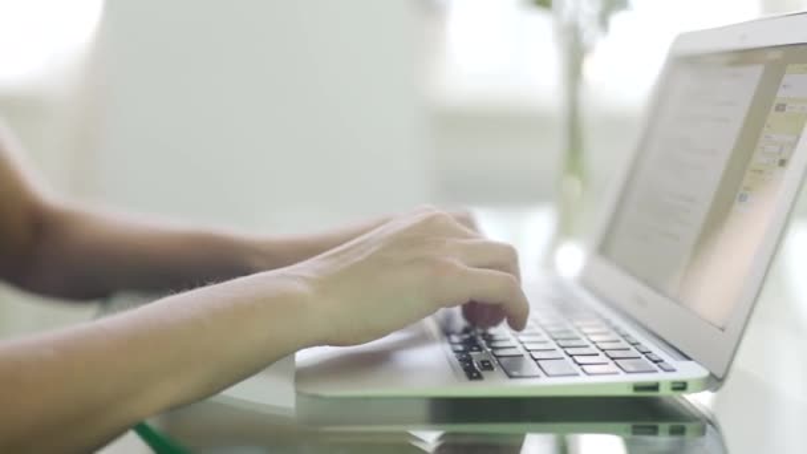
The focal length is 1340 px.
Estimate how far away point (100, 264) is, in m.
0.854
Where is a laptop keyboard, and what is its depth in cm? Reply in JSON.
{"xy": [555, 347], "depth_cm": 66.6}
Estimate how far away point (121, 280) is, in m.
0.848
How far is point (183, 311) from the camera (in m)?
0.603
